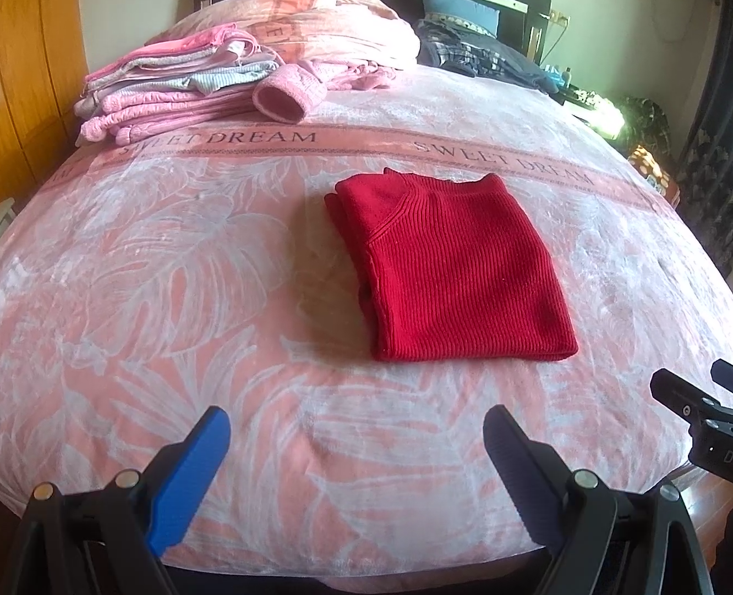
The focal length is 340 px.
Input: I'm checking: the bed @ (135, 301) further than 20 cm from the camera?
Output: yes
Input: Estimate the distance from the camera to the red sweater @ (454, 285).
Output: 31.7 cm
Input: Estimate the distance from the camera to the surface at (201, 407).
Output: 24.4 cm
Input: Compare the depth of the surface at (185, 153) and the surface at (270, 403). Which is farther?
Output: the surface at (185, 153)
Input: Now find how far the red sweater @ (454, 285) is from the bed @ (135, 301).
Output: 34.0 cm
